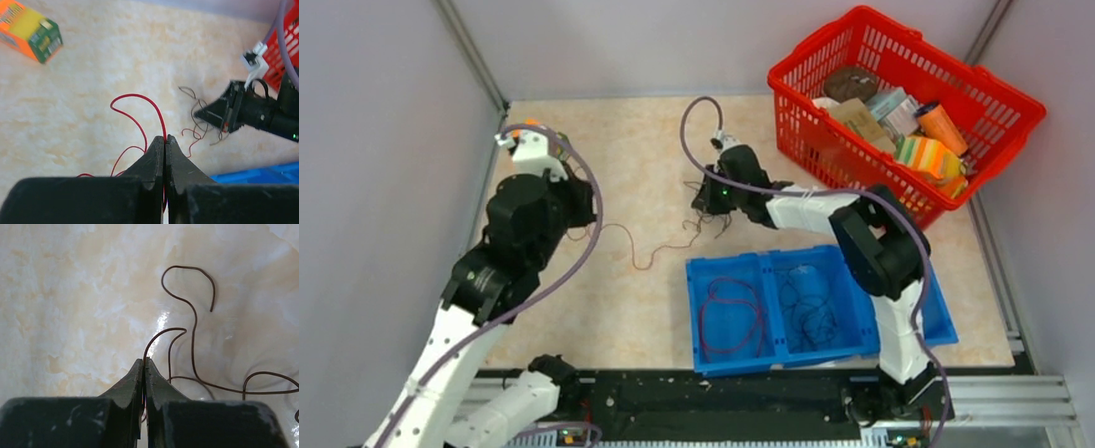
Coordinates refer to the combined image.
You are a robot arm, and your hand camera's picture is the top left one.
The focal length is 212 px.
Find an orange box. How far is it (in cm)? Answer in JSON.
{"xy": [23, 27], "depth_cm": 41.6}
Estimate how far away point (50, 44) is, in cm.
44.9
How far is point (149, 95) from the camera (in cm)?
50.7
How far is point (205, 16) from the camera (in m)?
0.653
